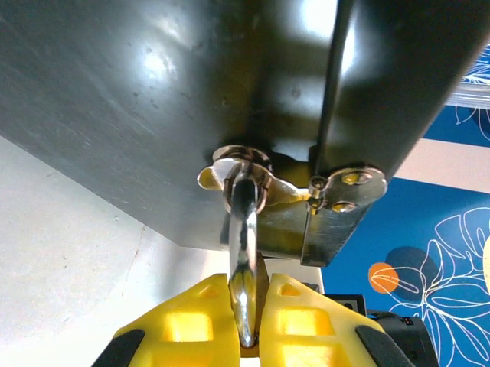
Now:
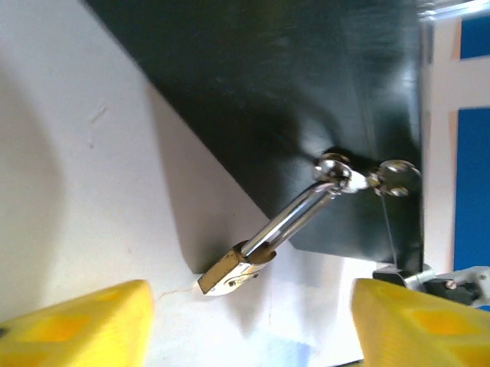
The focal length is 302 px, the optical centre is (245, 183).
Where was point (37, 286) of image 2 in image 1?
out of view
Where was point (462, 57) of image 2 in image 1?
hidden
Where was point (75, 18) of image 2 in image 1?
out of view
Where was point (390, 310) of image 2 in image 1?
on the gripper
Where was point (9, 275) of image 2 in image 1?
out of view
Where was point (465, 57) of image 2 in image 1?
hidden
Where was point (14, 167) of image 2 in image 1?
out of view
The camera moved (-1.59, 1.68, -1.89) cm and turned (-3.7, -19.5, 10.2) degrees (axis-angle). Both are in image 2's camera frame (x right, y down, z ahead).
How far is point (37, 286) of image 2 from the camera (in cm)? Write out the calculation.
Same point in image 1: out of view, so can't triangulate
Estimated depth ≈ 7.9 cm
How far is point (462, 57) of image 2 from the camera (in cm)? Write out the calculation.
Same point in image 1: hidden, so can't triangulate
Estimated depth ≈ 63.8 cm
